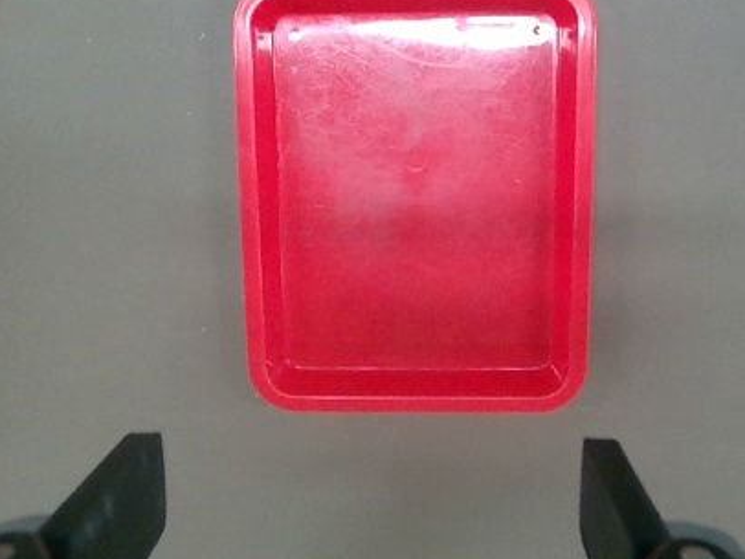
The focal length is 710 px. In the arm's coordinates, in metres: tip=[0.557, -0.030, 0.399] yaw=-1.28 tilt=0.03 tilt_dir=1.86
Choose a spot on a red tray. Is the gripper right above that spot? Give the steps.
Red tray: pixel (413, 193)
Going straight down, the gripper lands at: (424, 212)
Error right in the image ~ -0.008 m
Error up in the image ~ 0.015 m
Image right, in the arm's axes = (cos(yaw), sin(yaw)) = (cos(-1.28), sin(-1.28)) = (0.287, -0.958)
Image up, in the arm's axes = (-sin(yaw), cos(yaw)) = (0.958, 0.287)
Move = error right * image right + error up * image up = -0.008 * (0.287, -0.958) + 0.015 * (0.958, 0.287) = (0.012, 0.012) m
Target = tip + move = (0.557, -0.030) + (0.012, 0.012) = (0.569, -0.018) m
Distance to move = sqrt(0.012**2 + 0.012**2) = 0.017 m
Lined up (within 0.02 m)? 0.017 < 0.02, so yes
